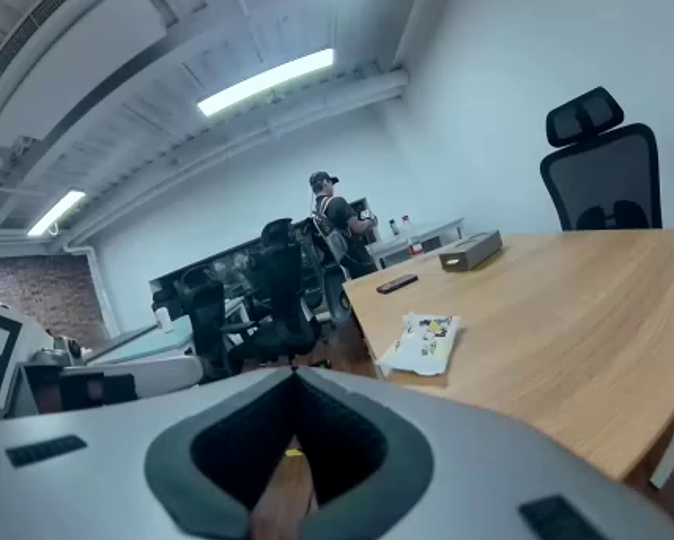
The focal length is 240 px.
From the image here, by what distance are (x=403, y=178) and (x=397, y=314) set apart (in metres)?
2.853

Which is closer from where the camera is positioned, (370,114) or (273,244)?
(273,244)

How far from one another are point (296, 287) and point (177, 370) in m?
1.359

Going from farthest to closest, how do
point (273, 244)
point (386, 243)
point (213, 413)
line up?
point (386, 243)
point (273, 244)
point (213, 413)

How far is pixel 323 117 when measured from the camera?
2.502 metres

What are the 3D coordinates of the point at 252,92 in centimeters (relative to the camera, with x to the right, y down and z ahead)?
(-65.0, -148.3, 159.0)

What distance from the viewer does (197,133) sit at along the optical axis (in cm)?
255.0

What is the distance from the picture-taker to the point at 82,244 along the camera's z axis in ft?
8.992

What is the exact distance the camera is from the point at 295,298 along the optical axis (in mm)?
1469

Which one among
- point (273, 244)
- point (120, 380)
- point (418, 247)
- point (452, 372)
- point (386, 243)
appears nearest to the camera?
point (120, 380)

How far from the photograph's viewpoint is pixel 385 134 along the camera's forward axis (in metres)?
2.982

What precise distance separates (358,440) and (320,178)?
2044 millimetres

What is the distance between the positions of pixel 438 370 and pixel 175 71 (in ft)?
9.224

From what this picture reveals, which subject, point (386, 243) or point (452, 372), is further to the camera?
point (386, 243)

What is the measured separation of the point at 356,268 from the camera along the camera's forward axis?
1834mm

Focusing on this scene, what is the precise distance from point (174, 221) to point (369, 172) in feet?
9.510

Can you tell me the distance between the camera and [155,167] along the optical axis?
259.6 cm

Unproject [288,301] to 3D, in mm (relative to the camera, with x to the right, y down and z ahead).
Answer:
(-290, 196, 1433)

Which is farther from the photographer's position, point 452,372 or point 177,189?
point 177,189

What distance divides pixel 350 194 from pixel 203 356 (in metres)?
2.563

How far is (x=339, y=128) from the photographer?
2941 mm

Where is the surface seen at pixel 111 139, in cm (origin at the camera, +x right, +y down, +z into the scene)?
(-255.5, -151.4, 175.7)

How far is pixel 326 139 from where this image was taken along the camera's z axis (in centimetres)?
295.5
